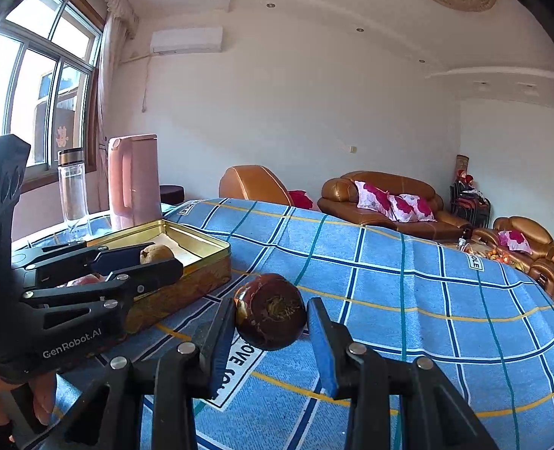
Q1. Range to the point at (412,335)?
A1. 0.7 ft, roughly.

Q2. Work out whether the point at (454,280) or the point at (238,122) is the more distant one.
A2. It's the point at (238,122).

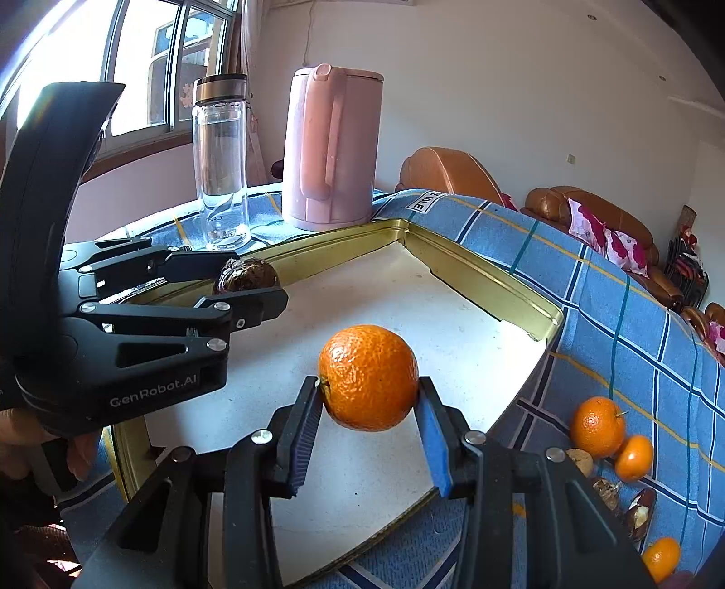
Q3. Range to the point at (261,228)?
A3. 1.2 ft, roughly.

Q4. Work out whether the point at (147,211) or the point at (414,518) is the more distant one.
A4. It's the point at (147,211).

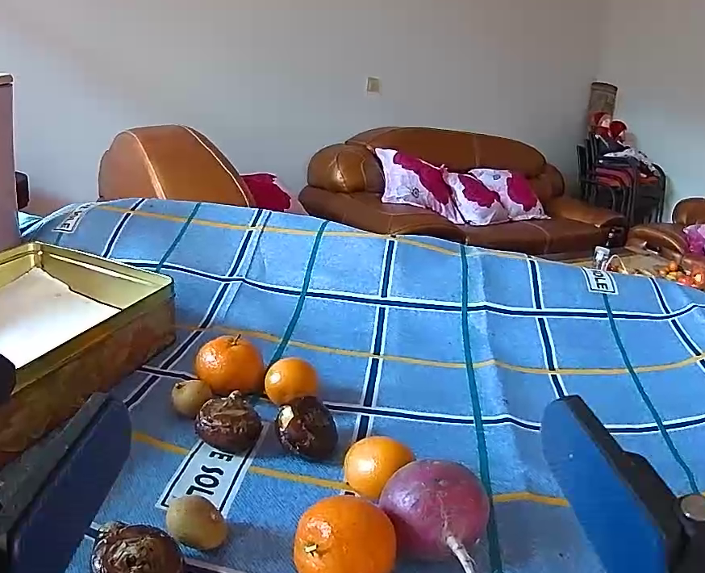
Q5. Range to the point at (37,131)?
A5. 6.8 ft, roughly.

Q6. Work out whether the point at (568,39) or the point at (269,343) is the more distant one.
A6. It's the point at (568,39).

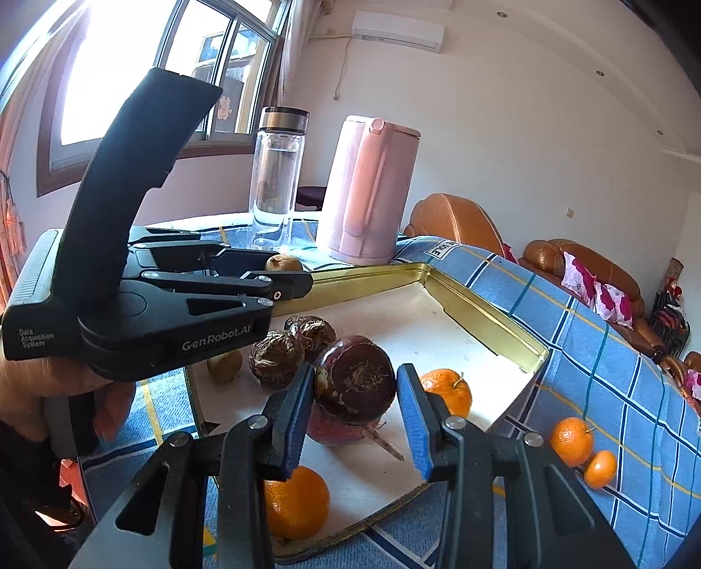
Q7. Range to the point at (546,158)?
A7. 5.9 ft, roughly.

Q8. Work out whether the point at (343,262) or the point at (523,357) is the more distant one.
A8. It's the point at (343,262).

